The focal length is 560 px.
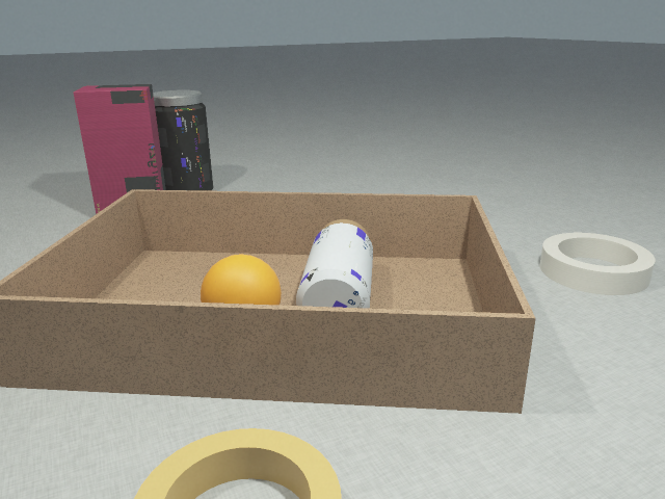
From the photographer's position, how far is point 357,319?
14.39 inches

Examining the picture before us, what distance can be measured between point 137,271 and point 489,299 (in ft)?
1.192

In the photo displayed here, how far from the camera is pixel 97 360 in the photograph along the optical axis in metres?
0.398

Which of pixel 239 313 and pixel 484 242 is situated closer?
pixel 239 313

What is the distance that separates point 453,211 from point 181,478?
0.396 meters

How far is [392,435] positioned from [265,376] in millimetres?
96

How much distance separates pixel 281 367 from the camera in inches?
15.19

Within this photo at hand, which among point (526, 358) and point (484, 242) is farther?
point (484, 242)

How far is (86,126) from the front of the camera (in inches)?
27.70

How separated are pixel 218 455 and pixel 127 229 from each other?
35.4 centimetres

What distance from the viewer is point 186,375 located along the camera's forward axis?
1.300 ft

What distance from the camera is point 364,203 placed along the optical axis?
601 mm

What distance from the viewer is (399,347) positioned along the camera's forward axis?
14.60 inches

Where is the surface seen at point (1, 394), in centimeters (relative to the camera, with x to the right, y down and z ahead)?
(-24.3, 10.6, 40.8)

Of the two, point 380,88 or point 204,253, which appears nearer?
point 204,253

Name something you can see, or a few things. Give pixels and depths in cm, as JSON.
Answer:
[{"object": "jar", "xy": [338, 267], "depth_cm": 45.2}, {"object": "box", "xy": [120, 140], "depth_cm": 71.8}]

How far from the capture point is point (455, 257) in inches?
24.22

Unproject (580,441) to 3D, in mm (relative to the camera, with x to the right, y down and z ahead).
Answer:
(159, 123, 357)
